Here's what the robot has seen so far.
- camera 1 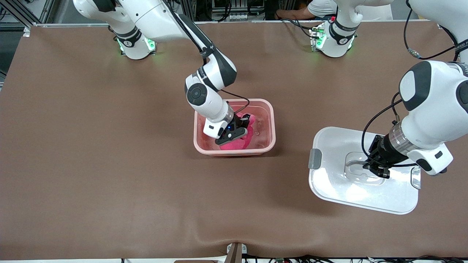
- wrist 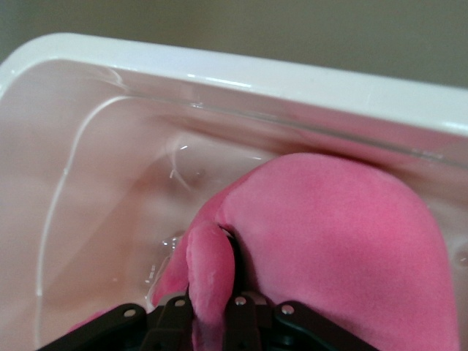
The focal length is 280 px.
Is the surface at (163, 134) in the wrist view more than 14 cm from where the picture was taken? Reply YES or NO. YES
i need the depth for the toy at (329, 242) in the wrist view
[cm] 12.3
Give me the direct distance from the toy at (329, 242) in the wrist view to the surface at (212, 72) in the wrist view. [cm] 8.5
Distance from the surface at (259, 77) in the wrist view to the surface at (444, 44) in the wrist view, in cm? 18.1
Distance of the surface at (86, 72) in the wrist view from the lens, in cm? 13.0
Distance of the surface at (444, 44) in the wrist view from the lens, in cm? 19.3
